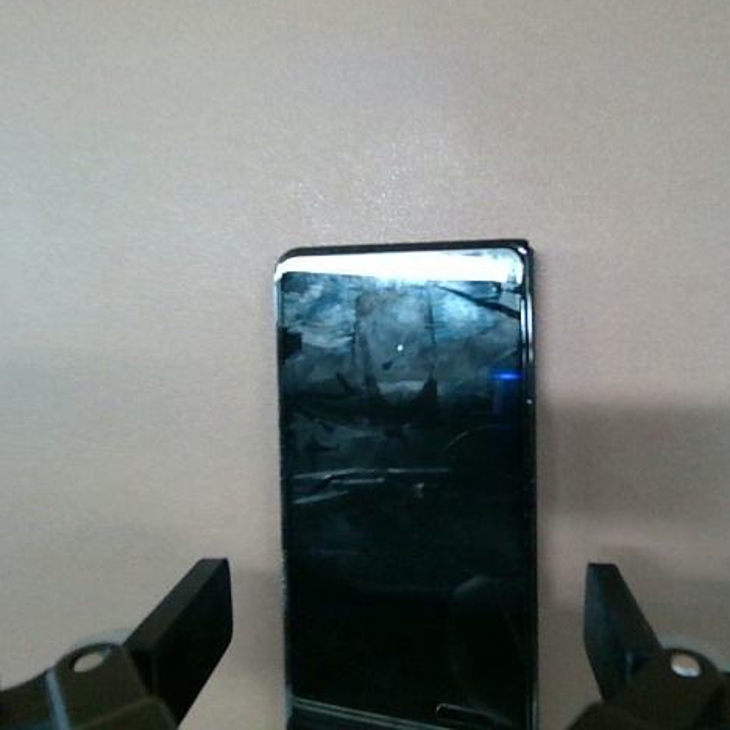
Measure the sideways offset of the phone located at (407, 481) from the jaws.

Left 0.2 cm

The phone located at (407, 481) - up or down from the tool axis in the wrist image?

Up

Along the approach direction, how far is the phone located at (407, 481) past the fingertips?

0.8 cm

